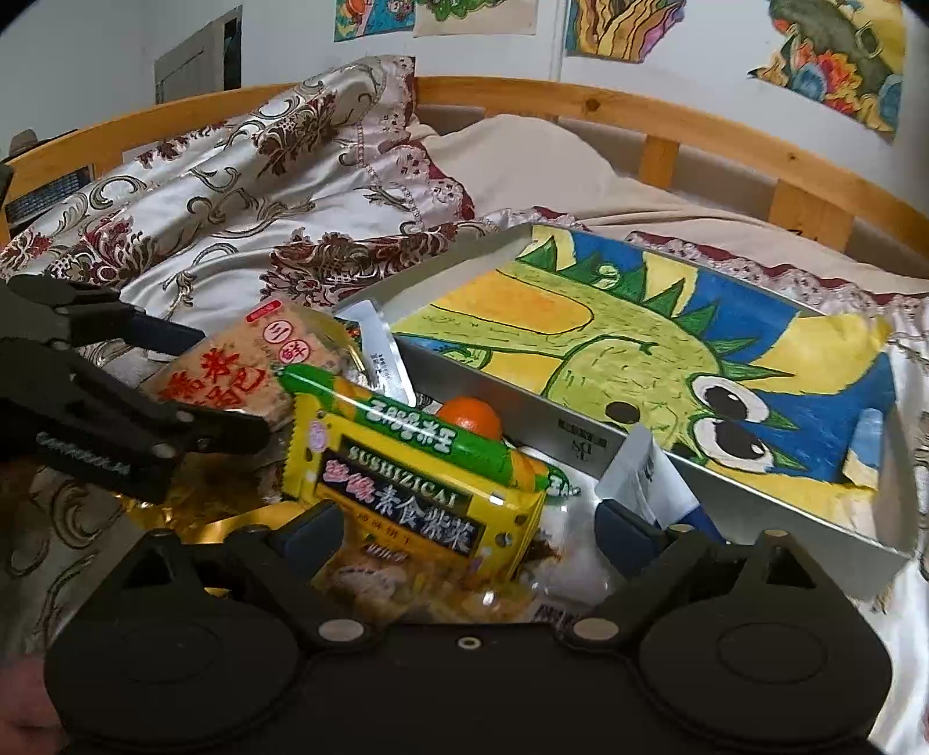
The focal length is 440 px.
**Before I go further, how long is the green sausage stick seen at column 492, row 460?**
13.9 centimetres

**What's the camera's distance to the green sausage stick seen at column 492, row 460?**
16.5 centimetres

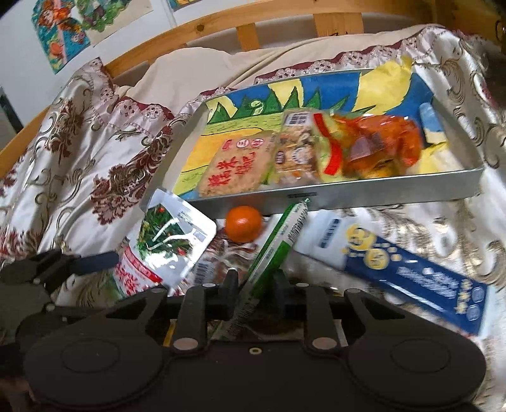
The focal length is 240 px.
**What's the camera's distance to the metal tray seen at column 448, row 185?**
14.4 centimetres

